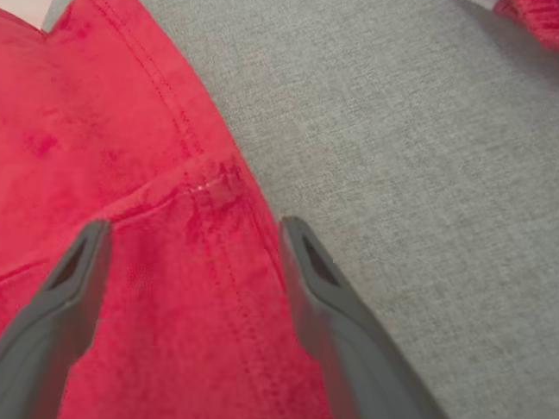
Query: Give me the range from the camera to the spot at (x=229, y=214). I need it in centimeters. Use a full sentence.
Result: In this image, the depth of the spot at (x=229, y=214) is roughly 12.6 cm.
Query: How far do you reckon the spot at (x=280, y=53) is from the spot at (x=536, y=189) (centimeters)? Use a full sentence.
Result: As the crow flies, the spot at (x=280, y=53) to the spot at (x=536, y=189) is 9.8 cm.
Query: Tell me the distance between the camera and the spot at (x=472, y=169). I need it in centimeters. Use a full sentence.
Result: Seen from the camera, the spot at (x=472, y=169) lies at a depth of 13.9 cm.
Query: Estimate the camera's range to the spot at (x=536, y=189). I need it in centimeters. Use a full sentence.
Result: As far as I can tell, the spot at (x=536, y=189) is 13.6 cm from the camera.
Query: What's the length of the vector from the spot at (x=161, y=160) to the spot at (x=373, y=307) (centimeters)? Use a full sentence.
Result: The distance of the spot at (x=161, y=160) from the spot at (x=373, y=307) is about 8.0 cm.
